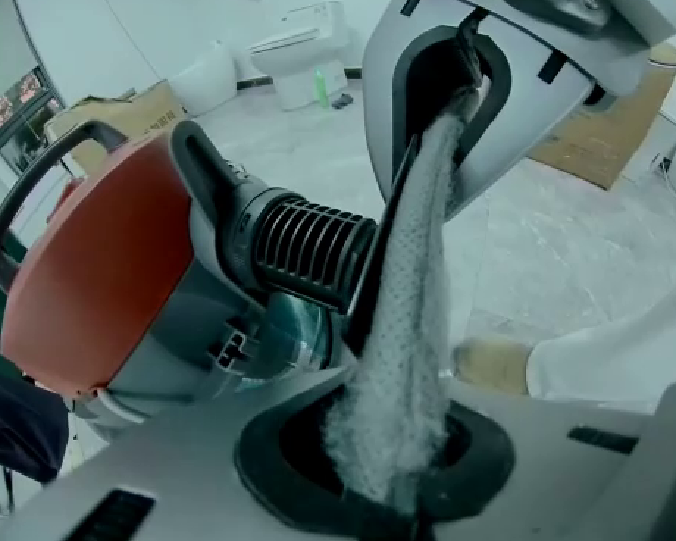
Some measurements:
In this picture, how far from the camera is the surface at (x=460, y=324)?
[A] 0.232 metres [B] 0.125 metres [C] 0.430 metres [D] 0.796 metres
[C] 0.430 metres

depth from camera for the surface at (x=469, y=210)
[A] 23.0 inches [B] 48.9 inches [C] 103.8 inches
[A] 23.0 inches

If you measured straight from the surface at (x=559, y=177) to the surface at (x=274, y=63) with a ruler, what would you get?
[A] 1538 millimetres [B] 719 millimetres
[A] 1538 millimetres

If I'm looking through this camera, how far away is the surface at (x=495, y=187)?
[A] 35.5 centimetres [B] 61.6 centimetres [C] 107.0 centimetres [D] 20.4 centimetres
[B] 61.6 centimetres

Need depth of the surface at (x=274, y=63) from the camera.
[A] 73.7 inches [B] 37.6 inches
[B] 37.6 inches

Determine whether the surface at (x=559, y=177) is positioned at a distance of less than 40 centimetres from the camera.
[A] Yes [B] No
[B] No

